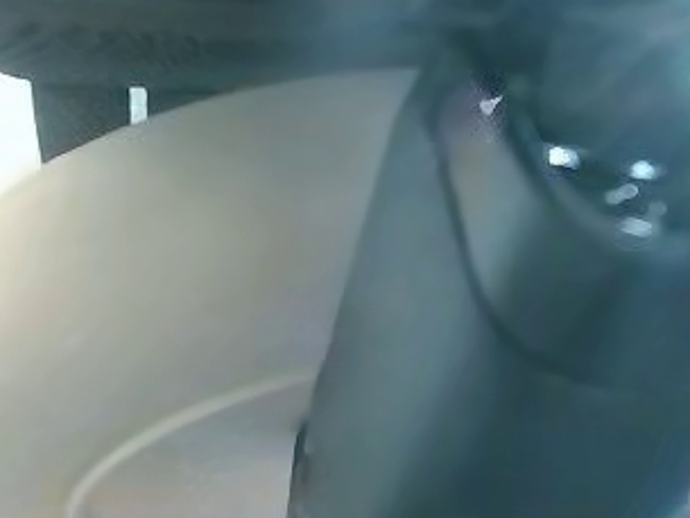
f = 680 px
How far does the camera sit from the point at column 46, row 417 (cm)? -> 9.2 cm or so.
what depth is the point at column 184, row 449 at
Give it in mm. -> Somewhere near 95 mm.
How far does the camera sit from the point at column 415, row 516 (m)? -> Somewhere near 0.070 m.
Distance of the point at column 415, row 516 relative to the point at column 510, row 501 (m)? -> About 0.010 m apart.
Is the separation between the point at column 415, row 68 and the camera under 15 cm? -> Yep.
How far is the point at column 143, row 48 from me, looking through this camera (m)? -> Estimated at 0.070 m.
